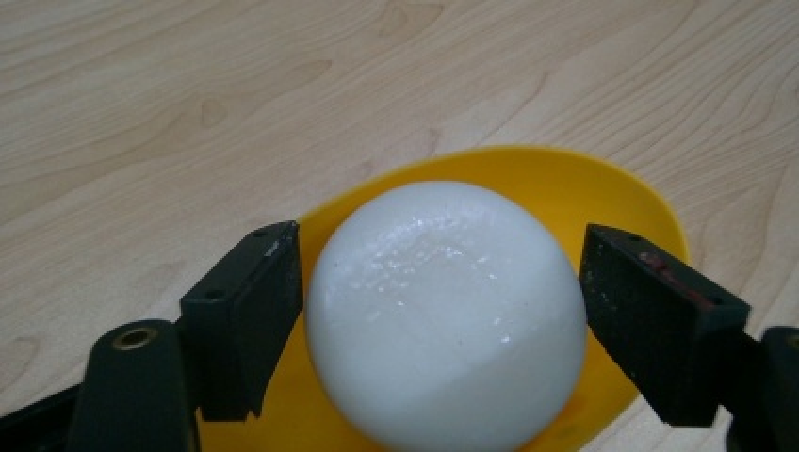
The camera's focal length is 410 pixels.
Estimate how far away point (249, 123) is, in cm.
17.7
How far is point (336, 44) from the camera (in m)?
0.196
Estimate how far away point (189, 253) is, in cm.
15.4
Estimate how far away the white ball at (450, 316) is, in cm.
7.5
